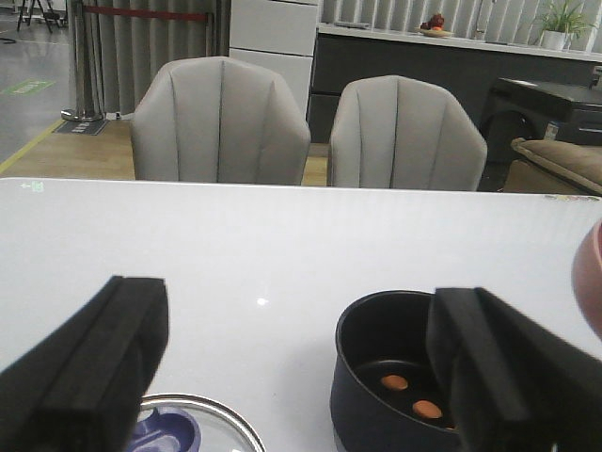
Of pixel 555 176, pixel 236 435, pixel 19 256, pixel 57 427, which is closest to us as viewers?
pixel 57 427

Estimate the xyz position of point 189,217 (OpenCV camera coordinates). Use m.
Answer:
(-0.181, 0.021, 0.747)

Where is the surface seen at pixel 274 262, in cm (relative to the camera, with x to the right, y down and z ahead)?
(-3.9, 8.1, 65.5)

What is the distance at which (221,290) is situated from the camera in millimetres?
581

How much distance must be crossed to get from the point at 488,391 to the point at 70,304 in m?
0.540

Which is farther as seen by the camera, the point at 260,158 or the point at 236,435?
the point at 260,158

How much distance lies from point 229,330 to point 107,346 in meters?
0.452

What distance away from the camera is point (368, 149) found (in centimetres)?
135.4

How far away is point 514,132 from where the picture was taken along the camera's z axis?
2.088m

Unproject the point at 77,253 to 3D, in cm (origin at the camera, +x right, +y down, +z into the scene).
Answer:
(-29.9, 6.5, 61.9)

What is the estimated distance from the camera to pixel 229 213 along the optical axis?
0.781 m

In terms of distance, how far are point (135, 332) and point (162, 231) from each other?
0.643 meters

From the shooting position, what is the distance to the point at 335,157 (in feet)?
4.111

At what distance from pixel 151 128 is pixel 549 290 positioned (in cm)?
94.6

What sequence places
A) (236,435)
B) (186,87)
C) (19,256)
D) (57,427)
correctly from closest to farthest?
(57,427) < (236,435) < (19,256) < (186,87)

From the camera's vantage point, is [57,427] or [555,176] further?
[555,176]

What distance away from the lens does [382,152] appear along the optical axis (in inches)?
54.26

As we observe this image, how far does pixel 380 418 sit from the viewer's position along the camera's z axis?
13.12 inches

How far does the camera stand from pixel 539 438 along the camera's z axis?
7.5 centimetres

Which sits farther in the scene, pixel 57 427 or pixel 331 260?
pixel 331 260

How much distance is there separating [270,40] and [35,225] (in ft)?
8.307

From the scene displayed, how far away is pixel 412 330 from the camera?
0.469m

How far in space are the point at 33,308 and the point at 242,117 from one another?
0.871m
